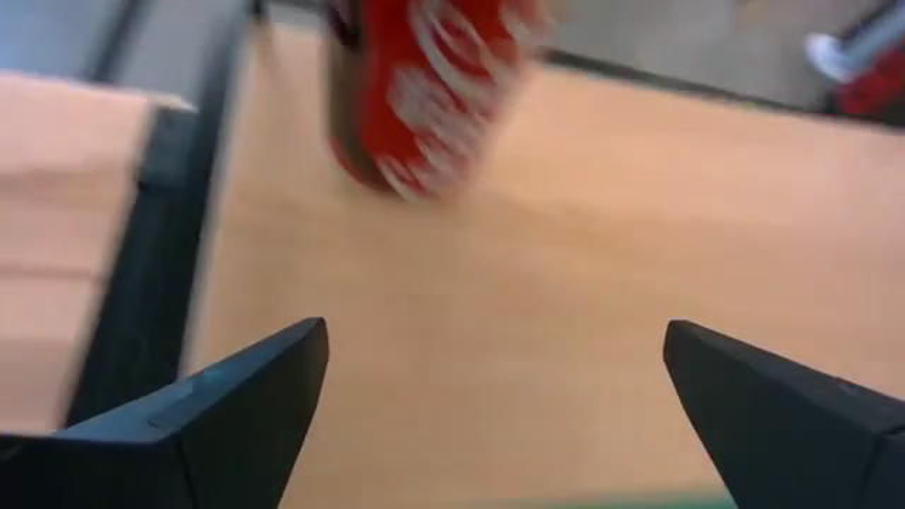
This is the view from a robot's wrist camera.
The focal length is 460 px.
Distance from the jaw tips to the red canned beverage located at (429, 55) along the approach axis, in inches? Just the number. 1.6
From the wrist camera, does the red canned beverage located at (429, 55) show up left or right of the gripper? left
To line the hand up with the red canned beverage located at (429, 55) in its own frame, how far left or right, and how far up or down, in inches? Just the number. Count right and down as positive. -0.7, -2.6
